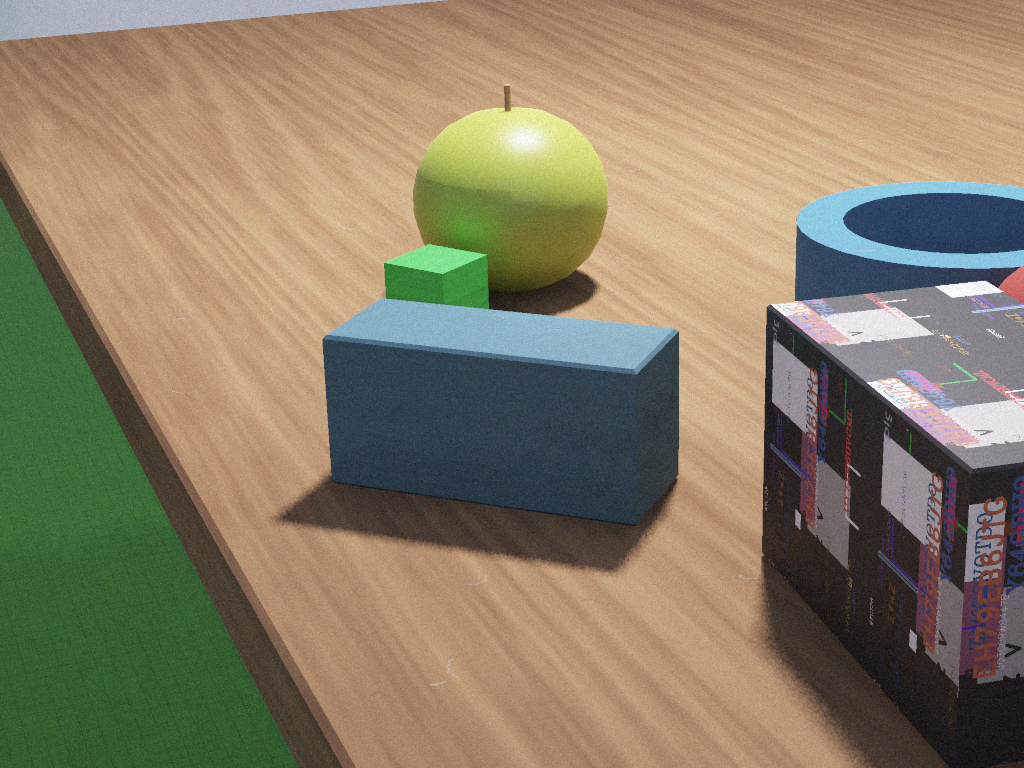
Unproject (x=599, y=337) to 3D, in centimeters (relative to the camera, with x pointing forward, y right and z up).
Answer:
(55.6, 2.5, 1.3)

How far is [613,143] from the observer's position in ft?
3.22

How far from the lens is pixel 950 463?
0.41 meters

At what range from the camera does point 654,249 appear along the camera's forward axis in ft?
2.63

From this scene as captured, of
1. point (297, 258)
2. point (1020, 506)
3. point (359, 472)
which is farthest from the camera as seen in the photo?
point (297, 258)

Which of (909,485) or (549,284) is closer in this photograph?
(909,485)

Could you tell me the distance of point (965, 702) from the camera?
0.42m

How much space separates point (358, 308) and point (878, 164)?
0.31 meters

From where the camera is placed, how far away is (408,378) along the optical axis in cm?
55.8

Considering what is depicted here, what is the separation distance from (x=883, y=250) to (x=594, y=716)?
0.24 meters

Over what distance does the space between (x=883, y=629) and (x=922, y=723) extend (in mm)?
26

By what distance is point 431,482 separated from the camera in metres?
0.57

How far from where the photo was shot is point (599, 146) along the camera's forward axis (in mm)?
975

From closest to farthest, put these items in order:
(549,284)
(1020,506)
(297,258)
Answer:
(1020,506)
(549,284)
(297,258)

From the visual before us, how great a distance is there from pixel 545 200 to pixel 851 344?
0.856 feet

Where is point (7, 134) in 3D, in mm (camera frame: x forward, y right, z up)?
(1040, -274, 135)

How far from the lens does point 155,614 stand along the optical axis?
2.26m

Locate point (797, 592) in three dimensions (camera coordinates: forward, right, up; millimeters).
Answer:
(504, 75, -55)

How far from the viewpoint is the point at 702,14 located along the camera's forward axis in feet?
4.35

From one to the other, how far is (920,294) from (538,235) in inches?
9.26

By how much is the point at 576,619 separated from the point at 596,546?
1.72 inches

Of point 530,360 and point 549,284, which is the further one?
point 549,284
